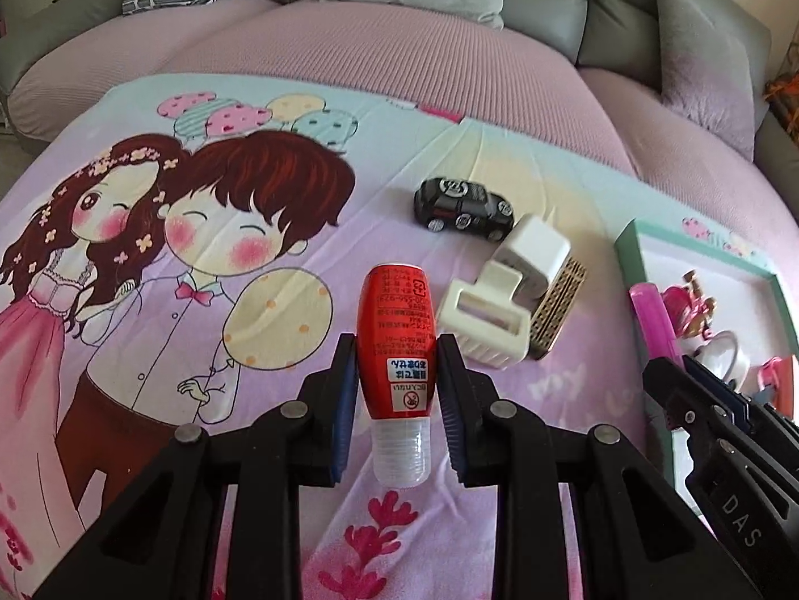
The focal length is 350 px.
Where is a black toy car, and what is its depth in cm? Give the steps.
Pixel: (462, 204)
Edges: (460, 230), (468, 181)
Apparent size = √((468 - 460)² + (230 - 181)²) = 50 px
True size ≈ 3.4 cm
Distance = focal length × true size / apparent size = 350 × 3.4 / 50 = 23.8 cm
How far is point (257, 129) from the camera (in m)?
0.276
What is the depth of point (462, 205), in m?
0.225
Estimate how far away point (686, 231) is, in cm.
28.7
